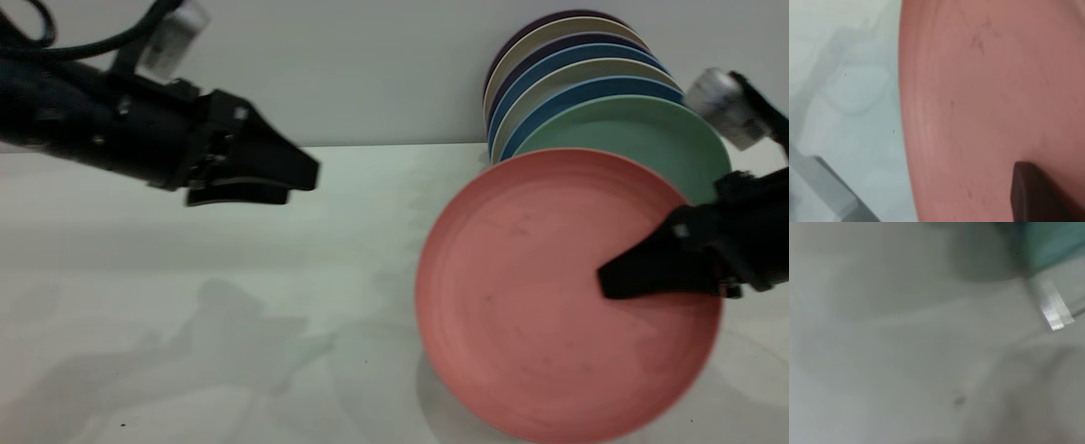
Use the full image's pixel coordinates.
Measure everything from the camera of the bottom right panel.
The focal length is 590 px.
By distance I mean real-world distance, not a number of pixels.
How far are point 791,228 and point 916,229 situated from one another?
0.08 metres

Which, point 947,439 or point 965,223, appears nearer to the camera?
point 947,439

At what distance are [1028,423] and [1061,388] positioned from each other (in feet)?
0.13

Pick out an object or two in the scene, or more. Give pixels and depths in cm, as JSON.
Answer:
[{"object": "plate rack", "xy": [1082, 295], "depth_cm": 40.7}]

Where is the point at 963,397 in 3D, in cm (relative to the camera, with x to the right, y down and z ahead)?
(1.5, 3.5, 32.1)

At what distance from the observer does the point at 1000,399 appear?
336 millimetres

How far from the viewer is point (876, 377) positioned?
0.964 feet

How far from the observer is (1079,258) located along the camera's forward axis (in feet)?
1.35

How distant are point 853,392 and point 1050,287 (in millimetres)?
170

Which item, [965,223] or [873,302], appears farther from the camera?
[965,223]

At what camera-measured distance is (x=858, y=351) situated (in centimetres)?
29.3

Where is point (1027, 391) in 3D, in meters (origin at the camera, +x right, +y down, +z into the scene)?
(0.054, 0.035, 0.350)

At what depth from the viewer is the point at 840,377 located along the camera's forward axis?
0.28m

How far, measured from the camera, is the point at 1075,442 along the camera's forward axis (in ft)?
1.18

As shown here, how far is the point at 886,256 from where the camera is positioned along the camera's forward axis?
12.73 inches

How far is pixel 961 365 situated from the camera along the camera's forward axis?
32.8 cm

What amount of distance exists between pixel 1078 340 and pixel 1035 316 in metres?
0.04
